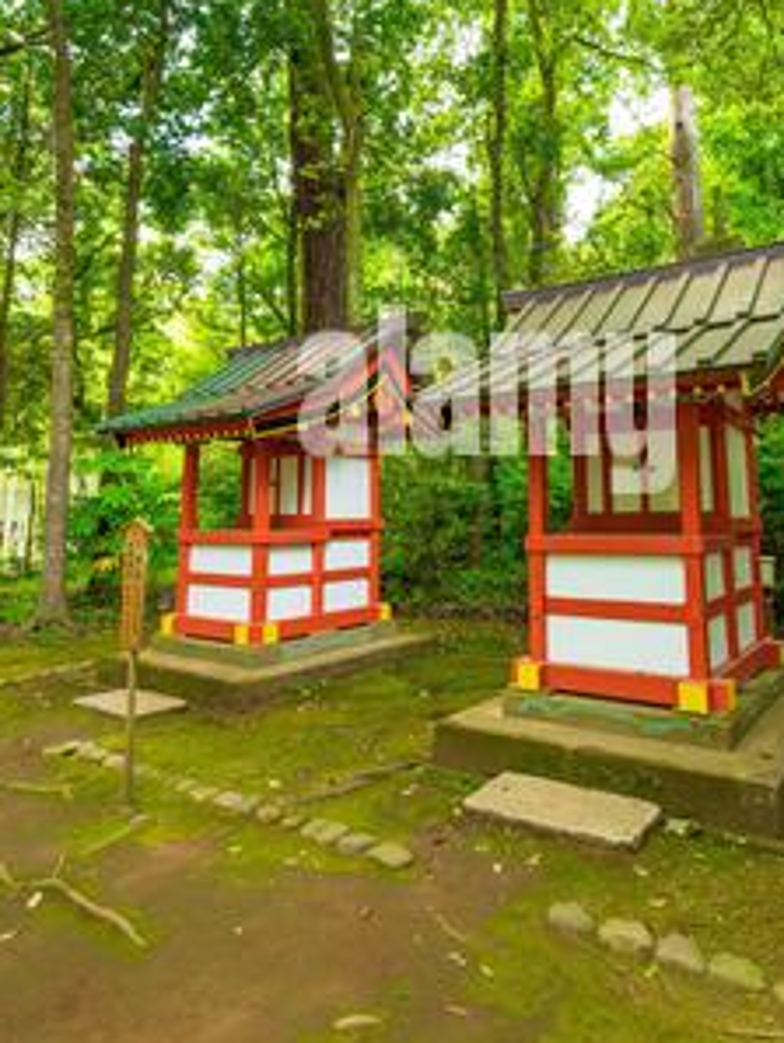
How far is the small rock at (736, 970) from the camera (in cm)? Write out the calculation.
Endpoints: (707, 964), (765, 980)
Real span ≈ 26.0 cm
Span in the image = √((765 - 707)² + (980 - 964)²) = 60 px
Focal length ≈ 700 px
Distance = focal length · real span / span in the image = 700 · 26.0 / 60 = 303.3 cm
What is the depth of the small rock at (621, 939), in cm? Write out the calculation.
Endpoints: (596, 932), (653, 940)
Real span ≈ 26.9 cm
Span in the image = √((653 - 596)² + (940 - 932)²) = 58 px
Distance = focal length · real span / span in the image = 700 · 26.9 / 58 = 324.7 cm
